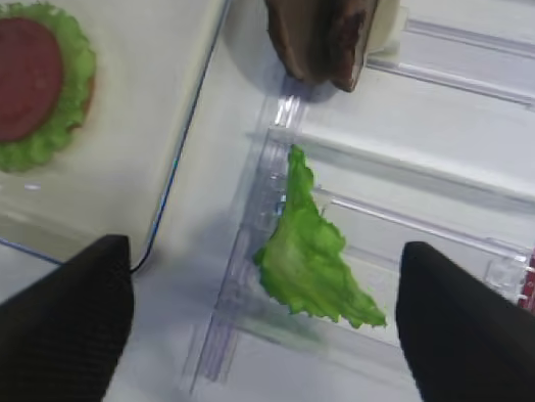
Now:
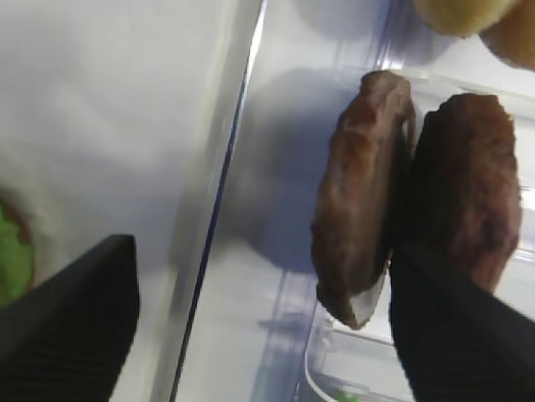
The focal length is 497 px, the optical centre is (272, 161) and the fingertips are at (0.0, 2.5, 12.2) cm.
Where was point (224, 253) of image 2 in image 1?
[223, 73]
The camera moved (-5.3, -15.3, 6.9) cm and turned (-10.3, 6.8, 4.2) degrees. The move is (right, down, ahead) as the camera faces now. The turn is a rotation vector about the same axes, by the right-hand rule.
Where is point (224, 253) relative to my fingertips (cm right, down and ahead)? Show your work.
In image 1: (223, 73)
Lens distortion: small
With the camera's turn undone = (223, 73) rotated by (10.3, -6.8, -4.2) degrees = (148, -20)
Disparity in y = -20 − 253 = -273 px
Pixels from centre = -20 − 161 = -181 px
Depth = (focal length × move down − pixels from centre × move ahead) ÷ disparity = (497 × (-15.3) − (-181) × 6.9) ÷ (-273) = (-7604.1 − (-1248.9)) ÷ (-273) = -6355.2 ÷ (-273) = 23.3 cm
Right of the camera = (x − centre x) × depth ÷ focal length = (224 − 272) × 23.3 ÷ 497 = -2.3 cm
Down from the camera = (y − centre y) × depth ÷ focal length = (253 − 161) × 23.3 ÷ 497 = 4.3 cm
From the fingertips = (right, down, depth) − fingertips = (-2.3, 4.3, 23.3) − (0.0, 2.5, 12.2) = (-2.3, 1.8, 11.1) cm
Would the fingertips close on that exact spot? no
